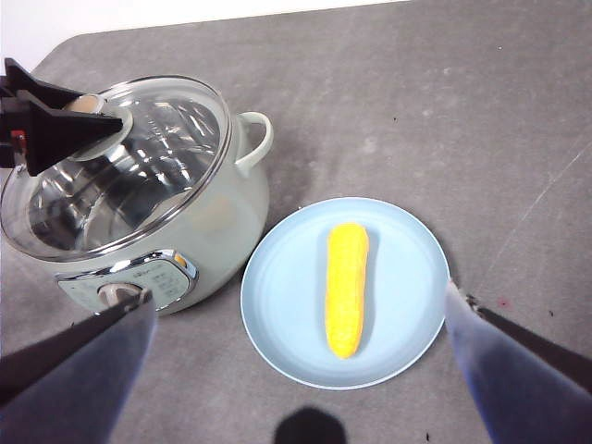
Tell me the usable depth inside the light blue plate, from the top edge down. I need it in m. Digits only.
0.018
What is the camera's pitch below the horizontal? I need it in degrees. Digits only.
51
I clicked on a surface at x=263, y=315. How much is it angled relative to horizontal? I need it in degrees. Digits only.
23
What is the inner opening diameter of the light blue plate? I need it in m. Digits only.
0.191
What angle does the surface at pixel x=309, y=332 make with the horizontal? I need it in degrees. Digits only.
0
